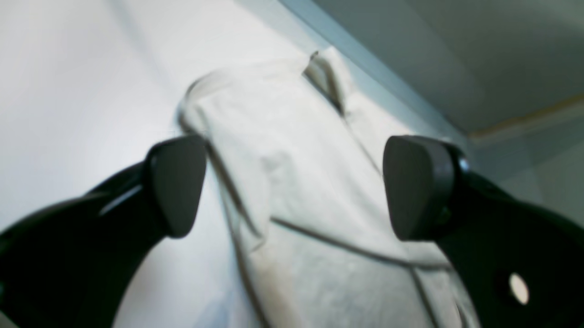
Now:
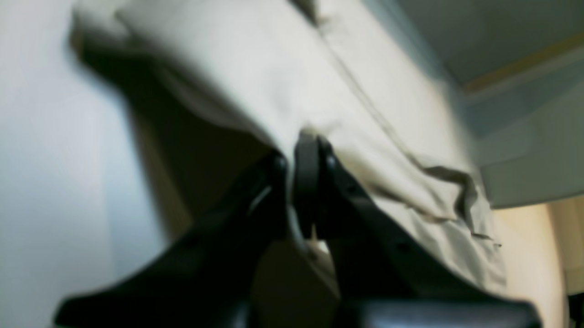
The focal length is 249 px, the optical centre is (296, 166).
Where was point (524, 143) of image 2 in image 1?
[538, 193]
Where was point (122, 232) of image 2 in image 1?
out of view
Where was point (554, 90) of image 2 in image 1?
[569, 141]
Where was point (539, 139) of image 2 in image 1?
[552, 191]
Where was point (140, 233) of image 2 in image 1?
out of view
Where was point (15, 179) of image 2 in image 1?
out of view
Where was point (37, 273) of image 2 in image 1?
out of view
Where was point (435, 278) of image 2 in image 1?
on the gripper
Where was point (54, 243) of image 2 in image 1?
out of view
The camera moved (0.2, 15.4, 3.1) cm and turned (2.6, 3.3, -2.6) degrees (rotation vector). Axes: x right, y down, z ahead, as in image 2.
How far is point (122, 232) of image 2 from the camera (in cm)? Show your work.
Match in image 1: out of view, so can't triangulate
Depth ≈ 13.5 cm
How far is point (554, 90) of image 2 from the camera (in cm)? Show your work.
Match in image 1: (569, 141)
Lens distortion: too large to triangulate
Depth ≈ 50.2 cm
